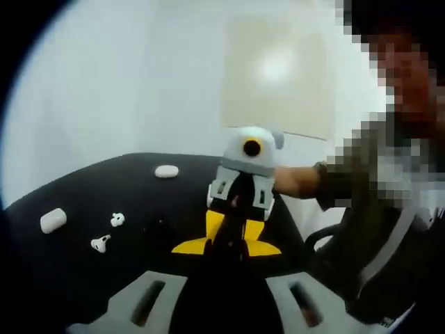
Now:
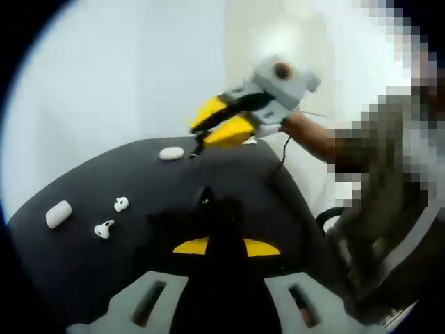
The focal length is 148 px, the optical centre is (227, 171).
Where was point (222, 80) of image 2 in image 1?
[219, 99]
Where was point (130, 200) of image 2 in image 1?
[126, 217]
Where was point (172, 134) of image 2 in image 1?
[168, 150]
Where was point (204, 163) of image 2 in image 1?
[199, 183]
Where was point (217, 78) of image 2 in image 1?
[216, 97]
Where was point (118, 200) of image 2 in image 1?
[115, 215]
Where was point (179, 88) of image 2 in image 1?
[177, 104]
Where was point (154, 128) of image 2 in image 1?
[151, 143]
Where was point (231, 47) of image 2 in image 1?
[230, 67]
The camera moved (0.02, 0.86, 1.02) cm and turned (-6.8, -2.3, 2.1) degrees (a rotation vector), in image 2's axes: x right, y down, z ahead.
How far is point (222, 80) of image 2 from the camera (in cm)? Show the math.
Match in image 1: (219, 99)
Lens distortion: too large to triangulate
Depth by eye ≈ 60.1 cm
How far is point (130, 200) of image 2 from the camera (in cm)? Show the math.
Match in image 1: (126, 217)
Lens distortion: too large to triangulate
Depth by eye ≈ 17.9 cm
